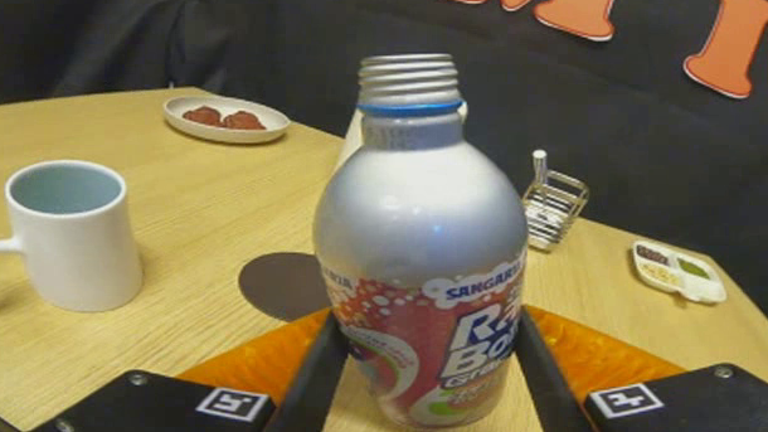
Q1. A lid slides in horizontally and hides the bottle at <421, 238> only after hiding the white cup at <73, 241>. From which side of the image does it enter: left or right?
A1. left

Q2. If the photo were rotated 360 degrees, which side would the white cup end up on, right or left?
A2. left

